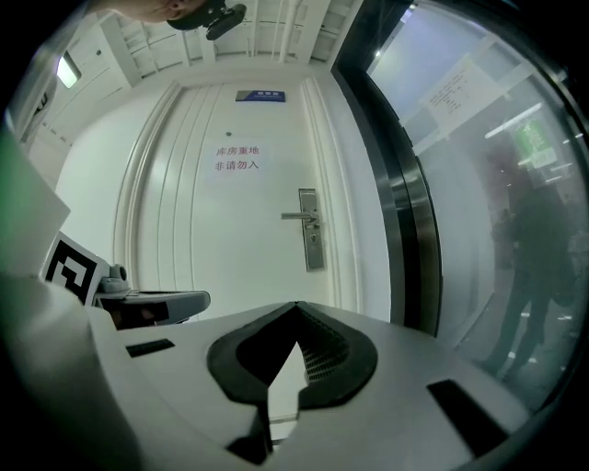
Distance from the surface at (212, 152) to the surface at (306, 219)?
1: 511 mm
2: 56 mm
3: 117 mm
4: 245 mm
1
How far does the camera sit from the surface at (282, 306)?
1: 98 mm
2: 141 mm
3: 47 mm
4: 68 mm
1
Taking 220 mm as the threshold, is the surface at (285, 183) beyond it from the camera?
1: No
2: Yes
2
